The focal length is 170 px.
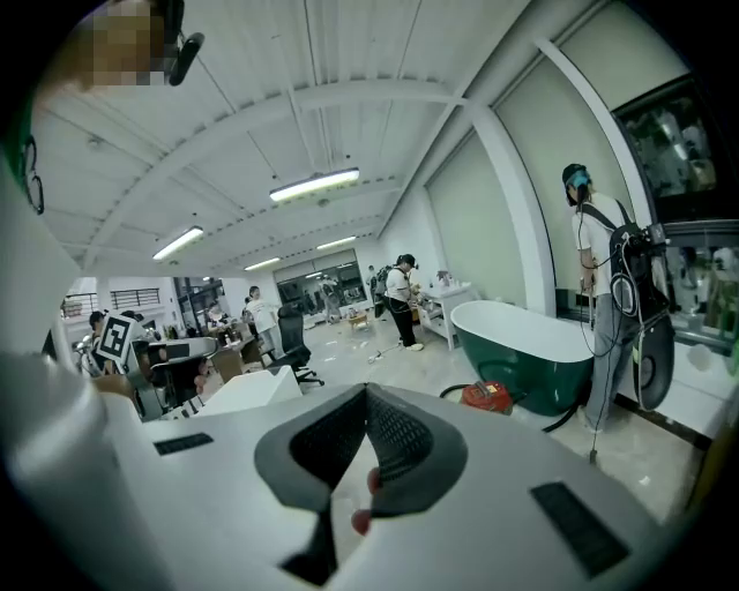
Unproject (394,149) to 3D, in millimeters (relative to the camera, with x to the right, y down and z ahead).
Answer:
(348, -2074, 1967)

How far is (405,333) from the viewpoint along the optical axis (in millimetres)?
2590

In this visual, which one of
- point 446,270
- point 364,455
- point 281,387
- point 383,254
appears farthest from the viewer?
point 383,254

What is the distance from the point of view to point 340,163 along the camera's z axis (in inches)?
80.35

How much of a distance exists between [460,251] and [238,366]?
387.0 centimetres

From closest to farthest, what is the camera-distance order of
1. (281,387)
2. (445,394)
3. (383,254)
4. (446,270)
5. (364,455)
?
(364,455)
(281,387)
(445,394)
(446,270)
(383,254)

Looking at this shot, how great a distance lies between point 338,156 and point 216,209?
200.0 cm

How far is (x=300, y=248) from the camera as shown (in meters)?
4.706

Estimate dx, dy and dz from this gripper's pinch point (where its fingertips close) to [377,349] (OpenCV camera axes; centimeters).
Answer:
(14.1, 78.9, 278.5)

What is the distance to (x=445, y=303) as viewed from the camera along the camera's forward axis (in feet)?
6.922

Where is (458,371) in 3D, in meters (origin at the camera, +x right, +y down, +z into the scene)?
(0.965, 0.770, 1.682)

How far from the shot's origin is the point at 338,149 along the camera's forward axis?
5.761 ft

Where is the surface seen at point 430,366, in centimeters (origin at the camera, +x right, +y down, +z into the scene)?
(72.7, 80.0, 194.8)

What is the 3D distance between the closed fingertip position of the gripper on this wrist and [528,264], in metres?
1.819

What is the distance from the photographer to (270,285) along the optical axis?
187.90 inches

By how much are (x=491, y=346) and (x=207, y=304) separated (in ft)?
23.164

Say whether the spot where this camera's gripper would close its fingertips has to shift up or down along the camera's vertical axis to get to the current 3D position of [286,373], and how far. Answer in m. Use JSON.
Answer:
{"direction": "down", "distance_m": 0.625}

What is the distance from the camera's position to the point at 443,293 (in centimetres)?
208.7

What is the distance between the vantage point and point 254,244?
3.917 meters

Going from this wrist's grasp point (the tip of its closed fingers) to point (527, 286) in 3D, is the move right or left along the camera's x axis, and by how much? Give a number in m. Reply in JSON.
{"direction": "right", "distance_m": 1.445}

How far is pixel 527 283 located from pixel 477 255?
882 mm

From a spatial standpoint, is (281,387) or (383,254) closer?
(281,387)

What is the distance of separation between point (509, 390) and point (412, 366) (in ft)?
3.805

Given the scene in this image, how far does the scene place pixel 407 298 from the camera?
2.398m

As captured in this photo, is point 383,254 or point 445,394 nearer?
point 445,394

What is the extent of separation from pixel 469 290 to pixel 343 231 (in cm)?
373.5

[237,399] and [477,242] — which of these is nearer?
[237,399]
